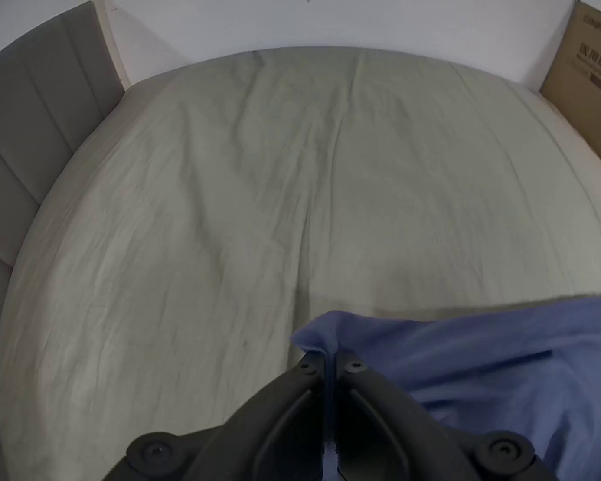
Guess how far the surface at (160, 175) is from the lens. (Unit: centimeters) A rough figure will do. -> 30
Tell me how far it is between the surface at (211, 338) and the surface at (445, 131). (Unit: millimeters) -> 402
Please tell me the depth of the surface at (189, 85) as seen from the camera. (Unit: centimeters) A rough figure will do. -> 48
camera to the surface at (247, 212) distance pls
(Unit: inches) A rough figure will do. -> 10
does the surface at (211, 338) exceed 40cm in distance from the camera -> Nope
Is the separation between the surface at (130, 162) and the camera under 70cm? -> Yep
